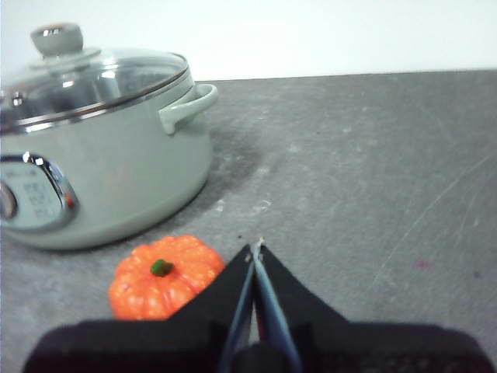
Operator: Does the pumpkin lie within pixel columns width / 2 to width?
Robot: No
Operator: In an upside-down mirrored copy of this picture, flipped only top to bottom, which half holds the pumpkin: right or left?
Robot: Left
